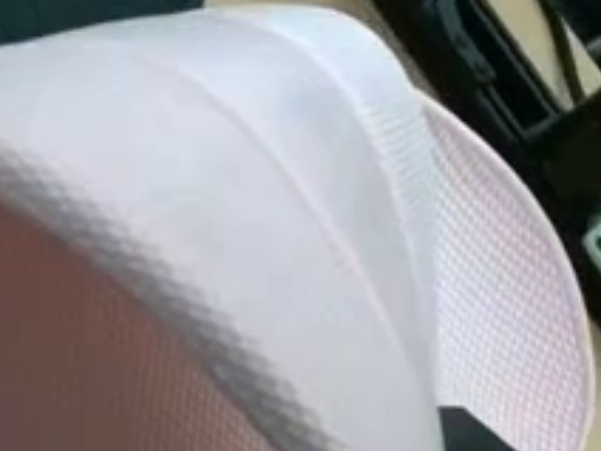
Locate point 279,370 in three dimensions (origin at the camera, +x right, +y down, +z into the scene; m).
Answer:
(-0.001, 0.010, 0.064)

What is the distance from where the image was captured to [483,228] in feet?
0.499

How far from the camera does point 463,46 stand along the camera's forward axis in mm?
553

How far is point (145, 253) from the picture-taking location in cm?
6.2

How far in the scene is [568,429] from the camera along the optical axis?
0.494 feet

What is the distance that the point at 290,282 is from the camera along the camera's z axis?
0.074m

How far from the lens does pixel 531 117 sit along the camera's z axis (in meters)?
0.580

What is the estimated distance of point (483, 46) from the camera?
0.581 metres

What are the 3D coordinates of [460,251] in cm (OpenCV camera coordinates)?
(2.6, 0.4, 15.0)

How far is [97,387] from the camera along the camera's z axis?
4.77 inches

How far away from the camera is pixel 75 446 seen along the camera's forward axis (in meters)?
0.122
